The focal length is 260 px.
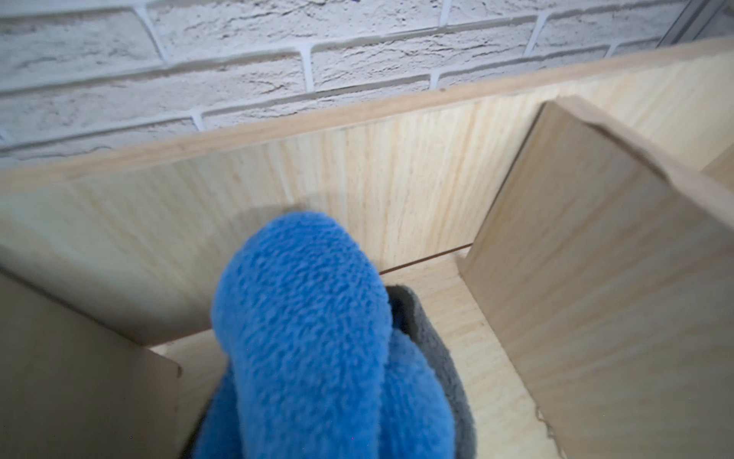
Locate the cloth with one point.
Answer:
[302,326]

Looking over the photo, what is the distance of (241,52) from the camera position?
265mm

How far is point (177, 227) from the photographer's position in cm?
8.1

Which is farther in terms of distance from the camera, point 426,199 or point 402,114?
point 426,199

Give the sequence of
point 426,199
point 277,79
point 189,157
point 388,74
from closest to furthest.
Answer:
point 189,157 < point 426,199 < point 277,79 < point 388,74

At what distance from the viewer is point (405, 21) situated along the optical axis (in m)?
0.29

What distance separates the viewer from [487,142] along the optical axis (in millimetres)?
96

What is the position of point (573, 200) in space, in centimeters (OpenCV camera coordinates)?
(7.4, -1.1, 9.0)

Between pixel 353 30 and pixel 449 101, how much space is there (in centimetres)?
26.4

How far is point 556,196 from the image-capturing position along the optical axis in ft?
0.31

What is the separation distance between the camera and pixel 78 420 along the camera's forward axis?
82 mm

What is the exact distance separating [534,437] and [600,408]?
0.04 meters

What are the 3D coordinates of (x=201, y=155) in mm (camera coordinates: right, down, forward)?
(-43, -19, 68)

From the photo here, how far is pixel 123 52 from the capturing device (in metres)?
0.24

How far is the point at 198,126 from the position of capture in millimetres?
304

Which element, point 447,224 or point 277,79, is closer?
point 447,224

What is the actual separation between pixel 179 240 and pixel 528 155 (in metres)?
0.13

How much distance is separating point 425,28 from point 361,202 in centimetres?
30.2
